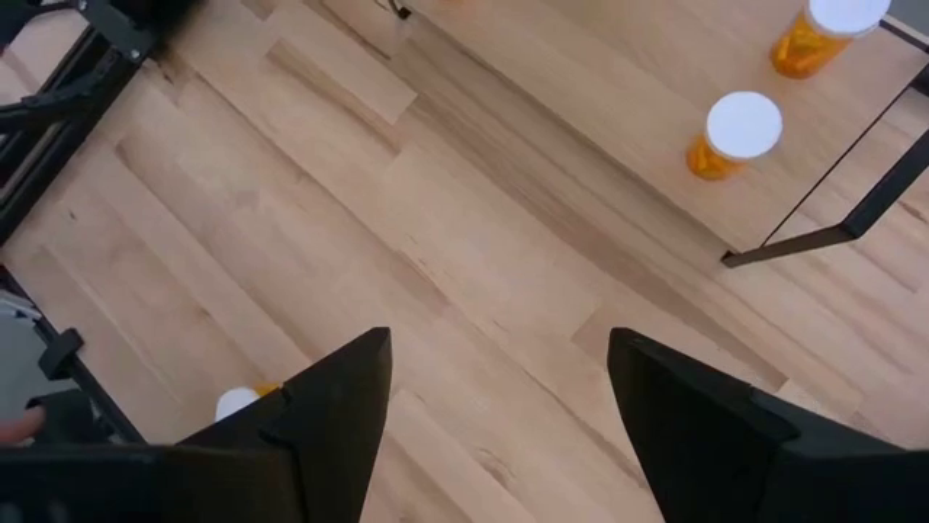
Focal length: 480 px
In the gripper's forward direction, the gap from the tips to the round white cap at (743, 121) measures 22 cm.
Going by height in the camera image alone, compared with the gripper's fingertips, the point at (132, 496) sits lower.
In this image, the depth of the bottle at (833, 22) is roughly 30 cm.
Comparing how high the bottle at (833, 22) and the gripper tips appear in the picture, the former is higher.
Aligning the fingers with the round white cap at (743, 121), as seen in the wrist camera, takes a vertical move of 4 cm up.
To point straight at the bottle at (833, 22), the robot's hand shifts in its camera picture up.
